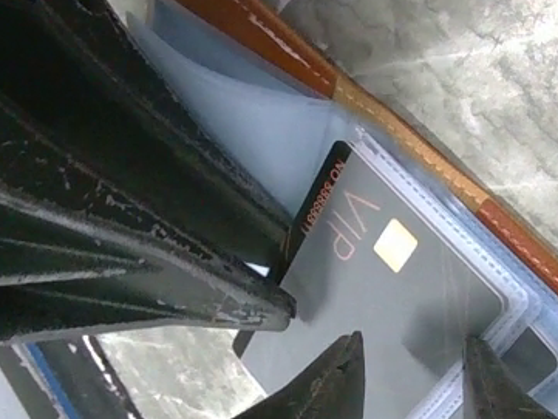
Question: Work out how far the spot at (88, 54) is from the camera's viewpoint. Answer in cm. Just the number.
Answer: 15.1

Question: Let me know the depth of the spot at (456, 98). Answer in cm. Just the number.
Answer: 14.0

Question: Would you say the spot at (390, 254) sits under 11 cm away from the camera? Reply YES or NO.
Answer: NO

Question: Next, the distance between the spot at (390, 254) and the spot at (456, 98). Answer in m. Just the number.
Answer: 0.040

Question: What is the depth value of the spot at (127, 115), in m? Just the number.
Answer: 0.157

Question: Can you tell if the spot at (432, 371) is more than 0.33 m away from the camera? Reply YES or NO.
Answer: NO

